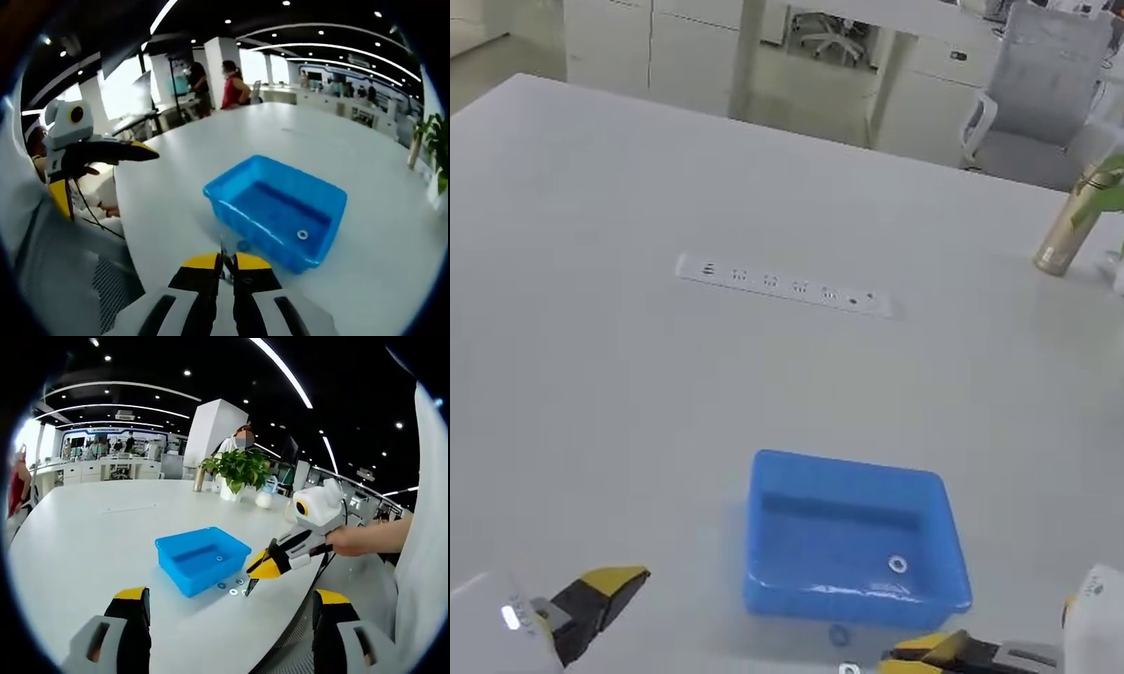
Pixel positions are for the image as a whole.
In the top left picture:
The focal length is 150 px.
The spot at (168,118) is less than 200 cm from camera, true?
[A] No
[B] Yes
[A]
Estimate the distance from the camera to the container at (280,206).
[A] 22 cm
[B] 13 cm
[A]
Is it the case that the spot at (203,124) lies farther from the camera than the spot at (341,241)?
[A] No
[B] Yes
[B]
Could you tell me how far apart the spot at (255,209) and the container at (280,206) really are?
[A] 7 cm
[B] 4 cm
[B]
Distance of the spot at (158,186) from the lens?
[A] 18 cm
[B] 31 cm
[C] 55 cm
[B]
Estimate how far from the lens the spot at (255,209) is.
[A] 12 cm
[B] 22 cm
[B]
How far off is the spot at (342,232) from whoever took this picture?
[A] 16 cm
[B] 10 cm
[A]
